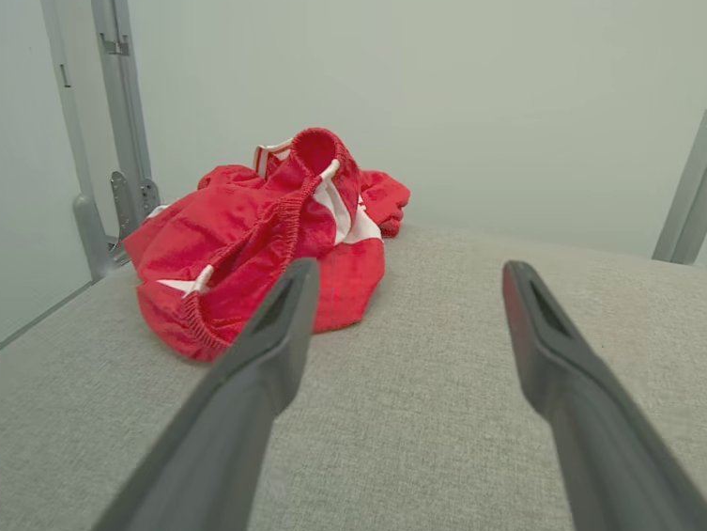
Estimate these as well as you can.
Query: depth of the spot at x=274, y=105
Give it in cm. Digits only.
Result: 81.3
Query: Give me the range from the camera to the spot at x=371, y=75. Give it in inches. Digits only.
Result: 29.2
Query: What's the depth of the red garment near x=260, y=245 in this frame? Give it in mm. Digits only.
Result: 329
